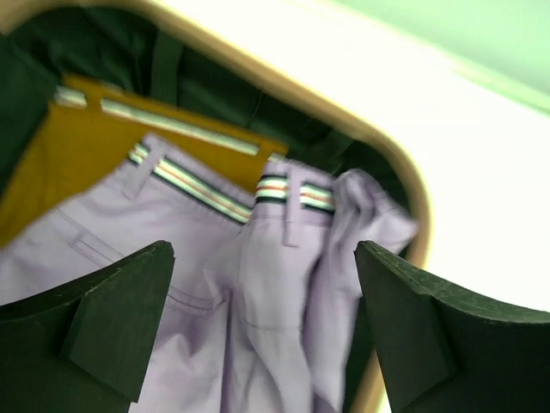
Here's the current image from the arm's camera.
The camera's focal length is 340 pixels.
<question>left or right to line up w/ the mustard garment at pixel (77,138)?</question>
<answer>left</answer>
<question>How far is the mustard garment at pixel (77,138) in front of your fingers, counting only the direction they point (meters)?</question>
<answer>0.152</answer>
